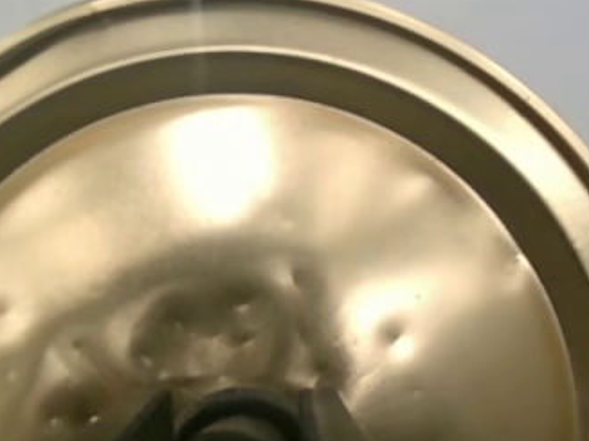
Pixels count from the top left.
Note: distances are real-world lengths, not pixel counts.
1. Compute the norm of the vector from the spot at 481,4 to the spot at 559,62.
~40 millimetres
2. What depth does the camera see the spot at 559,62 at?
~288 millimetres
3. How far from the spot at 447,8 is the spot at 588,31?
~60 millimetres
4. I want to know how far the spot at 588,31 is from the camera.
~290 millimetres
